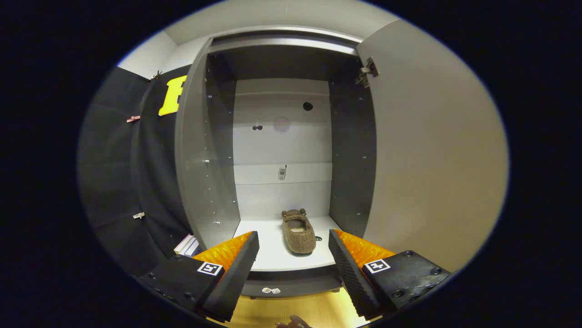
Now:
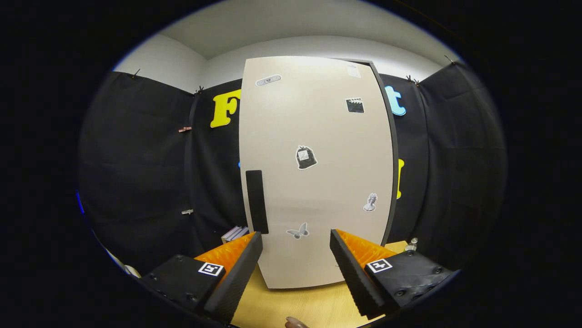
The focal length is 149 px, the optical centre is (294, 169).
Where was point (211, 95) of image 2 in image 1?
[165, 79]
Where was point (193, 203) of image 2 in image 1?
[144, 205]
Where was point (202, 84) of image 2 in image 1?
[161, 69]
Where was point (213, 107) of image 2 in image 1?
[165, 93]
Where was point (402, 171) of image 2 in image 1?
hidden
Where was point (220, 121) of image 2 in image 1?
[169, 108]
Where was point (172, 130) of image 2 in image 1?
[120, 121]
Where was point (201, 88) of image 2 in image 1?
[158, 73]
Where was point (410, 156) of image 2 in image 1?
hidden
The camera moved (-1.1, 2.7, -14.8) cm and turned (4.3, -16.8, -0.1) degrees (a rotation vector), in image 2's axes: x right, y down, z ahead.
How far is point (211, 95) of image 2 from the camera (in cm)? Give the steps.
Same point in image 1: (165, 79)
Lens distortion: too large to triangulate
Depth ≈ 99.1 cm
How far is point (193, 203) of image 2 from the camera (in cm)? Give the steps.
Same point in image 1: (144, 205)
Lens distortion: too large to triangulate
Depth ≈ 93.2 cm
